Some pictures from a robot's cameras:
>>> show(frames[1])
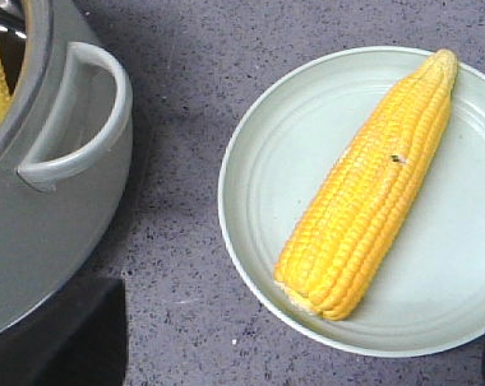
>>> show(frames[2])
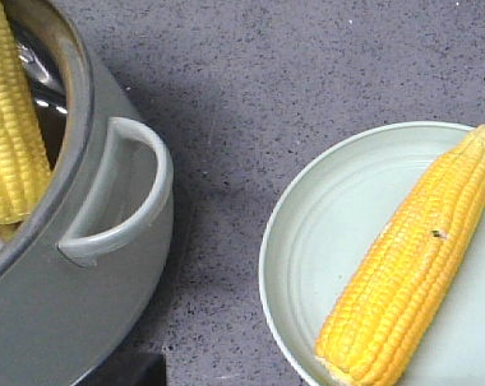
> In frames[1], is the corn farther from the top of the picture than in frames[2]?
No
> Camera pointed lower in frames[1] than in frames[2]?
Yes
